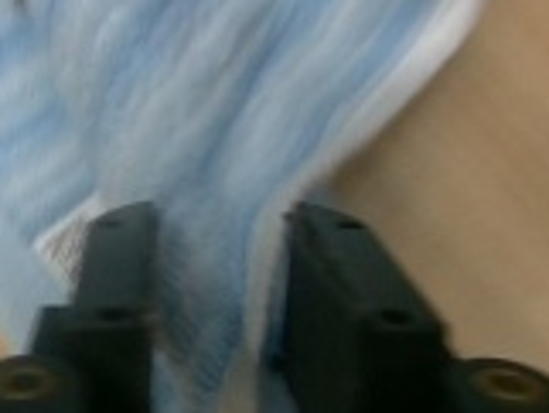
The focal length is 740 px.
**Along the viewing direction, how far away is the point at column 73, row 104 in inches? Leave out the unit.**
5.5

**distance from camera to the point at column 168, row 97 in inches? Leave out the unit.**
5.0

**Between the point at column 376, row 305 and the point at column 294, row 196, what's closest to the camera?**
point at column 376, row 305

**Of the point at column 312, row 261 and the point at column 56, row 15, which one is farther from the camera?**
point at column 56, row 15

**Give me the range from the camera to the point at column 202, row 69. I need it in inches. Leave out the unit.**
5.1

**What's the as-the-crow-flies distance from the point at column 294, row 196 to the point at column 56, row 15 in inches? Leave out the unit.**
2.5

